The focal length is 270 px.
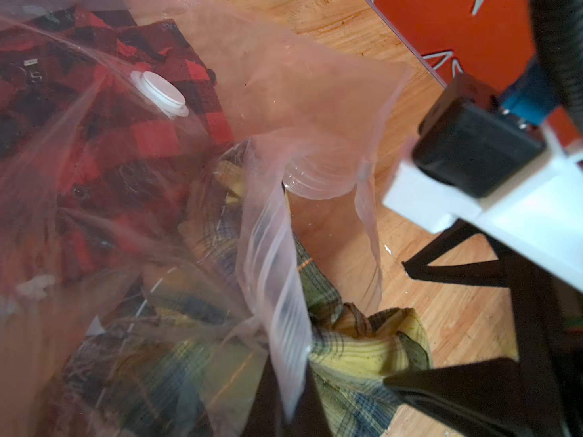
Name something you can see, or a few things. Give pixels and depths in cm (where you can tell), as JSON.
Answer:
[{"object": "vacuum bag", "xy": [314, 75]}, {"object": "white valve cap", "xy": [160, 92], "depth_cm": 24.9}]

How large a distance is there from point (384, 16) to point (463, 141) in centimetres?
60.3

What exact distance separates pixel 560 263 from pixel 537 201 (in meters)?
0.02

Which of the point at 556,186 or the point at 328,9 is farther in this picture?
the point at 328,9

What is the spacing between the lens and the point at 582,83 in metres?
0.06

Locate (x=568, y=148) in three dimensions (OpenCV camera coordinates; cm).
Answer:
(7.9, -1.9, 7.7)

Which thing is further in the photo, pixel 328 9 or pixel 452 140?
pixel 328 9

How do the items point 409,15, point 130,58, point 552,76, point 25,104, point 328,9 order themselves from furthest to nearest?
point 409,15 > point 328,9 > point 130,58 > point 25,104 > point 552,76

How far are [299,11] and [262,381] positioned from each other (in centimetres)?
50.6

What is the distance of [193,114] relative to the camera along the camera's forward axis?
0.27 metres

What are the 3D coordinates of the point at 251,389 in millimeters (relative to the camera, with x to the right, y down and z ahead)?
(-34, 134, 231)

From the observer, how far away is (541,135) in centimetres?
7.6

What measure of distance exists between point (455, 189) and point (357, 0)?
1.782 feet

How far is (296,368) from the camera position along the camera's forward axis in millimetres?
80

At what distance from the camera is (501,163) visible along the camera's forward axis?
0.271 feet

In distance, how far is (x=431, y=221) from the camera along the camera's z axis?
0.345ft

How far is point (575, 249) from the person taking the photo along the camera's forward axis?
3.37 inches

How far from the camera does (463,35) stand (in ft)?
1.54
